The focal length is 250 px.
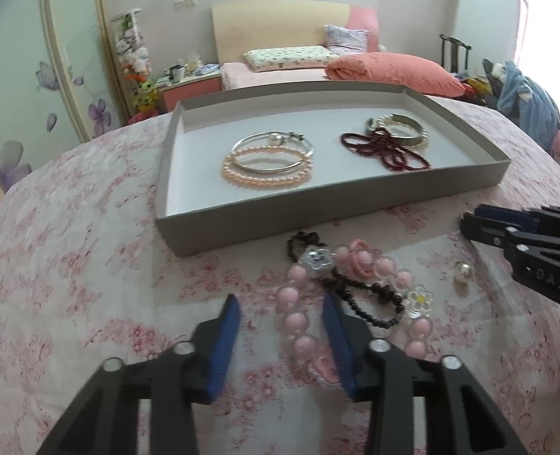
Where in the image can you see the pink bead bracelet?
(295, 320)

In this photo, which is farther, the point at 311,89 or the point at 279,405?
the point at 311,89

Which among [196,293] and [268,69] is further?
[268,69]

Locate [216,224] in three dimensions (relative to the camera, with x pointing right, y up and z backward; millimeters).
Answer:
(-35, 2, -134)

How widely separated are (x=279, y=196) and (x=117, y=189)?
0.17 metres

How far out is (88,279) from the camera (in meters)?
0.14

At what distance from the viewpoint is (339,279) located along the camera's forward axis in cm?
12.7

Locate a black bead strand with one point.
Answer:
(368, 300)

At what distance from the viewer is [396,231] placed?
0.15 meters

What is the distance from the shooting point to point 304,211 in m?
0.14

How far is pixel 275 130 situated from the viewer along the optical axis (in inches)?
9.77

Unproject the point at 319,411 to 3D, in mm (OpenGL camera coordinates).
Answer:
(18, -82, -88)

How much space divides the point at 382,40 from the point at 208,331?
2.81 m

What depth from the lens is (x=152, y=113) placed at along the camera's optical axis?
1.60 metres

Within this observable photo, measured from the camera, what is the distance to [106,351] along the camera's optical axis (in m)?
0.10

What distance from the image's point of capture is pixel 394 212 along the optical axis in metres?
0.17

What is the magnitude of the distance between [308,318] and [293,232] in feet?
0.19

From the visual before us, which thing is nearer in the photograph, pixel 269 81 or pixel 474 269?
pixel 474 269

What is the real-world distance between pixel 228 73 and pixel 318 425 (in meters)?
1.89
